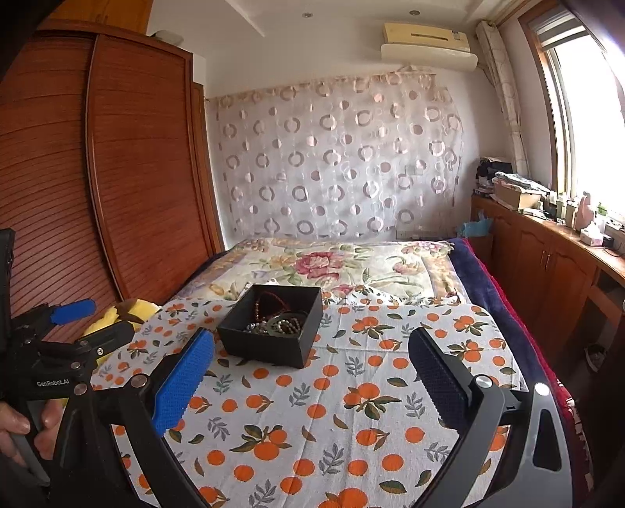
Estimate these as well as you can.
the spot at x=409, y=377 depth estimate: 26.2 cm
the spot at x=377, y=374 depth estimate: 27.8 cm
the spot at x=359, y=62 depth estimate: 153.4 cm
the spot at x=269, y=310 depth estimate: 41.9 cm
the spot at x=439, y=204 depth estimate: 186.4 cm
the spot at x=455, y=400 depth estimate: 6.1 cm
